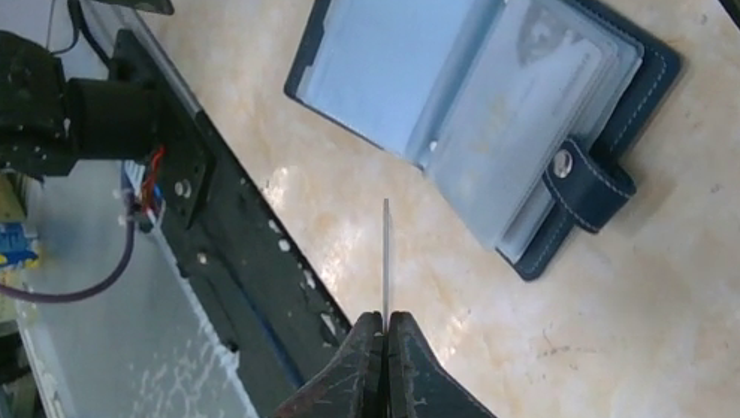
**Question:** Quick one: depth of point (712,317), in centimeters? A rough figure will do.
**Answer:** around 21 cm

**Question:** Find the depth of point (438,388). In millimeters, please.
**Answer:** around 95 mm

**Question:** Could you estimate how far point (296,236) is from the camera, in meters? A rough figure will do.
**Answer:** around 0.40 m

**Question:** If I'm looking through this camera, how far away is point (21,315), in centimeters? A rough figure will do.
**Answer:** around 93 cm

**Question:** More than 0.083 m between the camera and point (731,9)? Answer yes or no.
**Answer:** yes

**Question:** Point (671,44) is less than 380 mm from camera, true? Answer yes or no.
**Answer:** yes

